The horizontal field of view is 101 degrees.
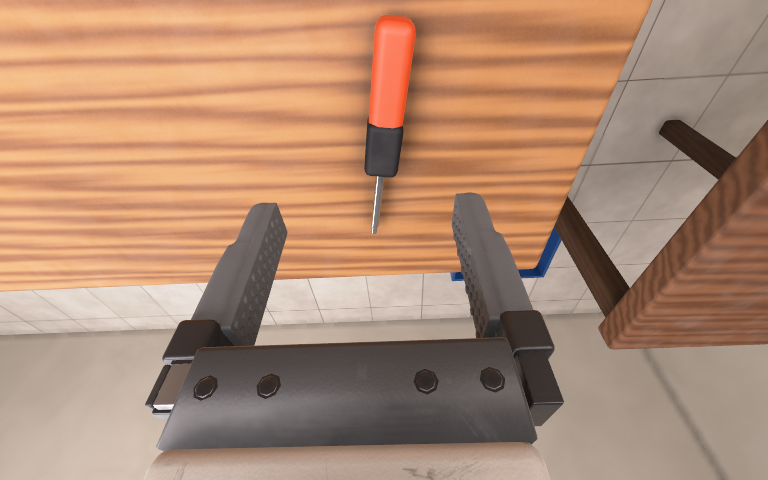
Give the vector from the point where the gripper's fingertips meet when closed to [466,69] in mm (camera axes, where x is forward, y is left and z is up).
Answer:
(120, -71, 123)

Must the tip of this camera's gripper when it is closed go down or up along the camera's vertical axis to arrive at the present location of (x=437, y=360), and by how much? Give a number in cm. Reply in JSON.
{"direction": "down", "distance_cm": 3.6}

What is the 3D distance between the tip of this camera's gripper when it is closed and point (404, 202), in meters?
0.22

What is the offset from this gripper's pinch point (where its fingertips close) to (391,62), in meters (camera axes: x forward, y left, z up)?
(0.093, -0.012, 0.113)

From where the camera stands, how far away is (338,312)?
1.90 metres

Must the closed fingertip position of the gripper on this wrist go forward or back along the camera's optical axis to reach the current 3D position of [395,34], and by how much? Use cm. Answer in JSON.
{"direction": "forward", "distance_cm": 8.1}

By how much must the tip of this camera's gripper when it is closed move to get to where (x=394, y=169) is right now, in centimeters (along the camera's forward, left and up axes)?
(15.3, -1.6, 5.2)

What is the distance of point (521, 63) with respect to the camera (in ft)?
0.81

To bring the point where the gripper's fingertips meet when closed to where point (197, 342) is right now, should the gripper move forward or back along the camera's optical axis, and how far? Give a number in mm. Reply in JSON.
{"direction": "back", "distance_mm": 50}

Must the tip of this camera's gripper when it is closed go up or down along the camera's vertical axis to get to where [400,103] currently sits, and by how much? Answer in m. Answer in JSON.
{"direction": "up", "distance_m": 0.093}

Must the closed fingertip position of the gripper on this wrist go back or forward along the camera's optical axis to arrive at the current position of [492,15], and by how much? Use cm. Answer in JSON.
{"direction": "forward", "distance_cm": 9.6}

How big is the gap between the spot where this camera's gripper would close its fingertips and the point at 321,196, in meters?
0.22

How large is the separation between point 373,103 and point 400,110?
0.070ft

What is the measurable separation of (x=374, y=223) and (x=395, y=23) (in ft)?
0.59

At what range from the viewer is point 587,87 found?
26.1cm

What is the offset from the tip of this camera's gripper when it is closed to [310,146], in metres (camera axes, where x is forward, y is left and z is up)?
(0.166, 0.061, 0.076)

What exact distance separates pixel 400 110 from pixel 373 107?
0.069 ft

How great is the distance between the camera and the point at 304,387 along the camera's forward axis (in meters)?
0.06

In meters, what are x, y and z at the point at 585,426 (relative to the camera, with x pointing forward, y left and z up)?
(1.511, -0.953, -0.882)

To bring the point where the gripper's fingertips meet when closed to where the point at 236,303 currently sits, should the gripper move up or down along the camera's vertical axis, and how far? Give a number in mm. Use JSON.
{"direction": "down", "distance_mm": 29}
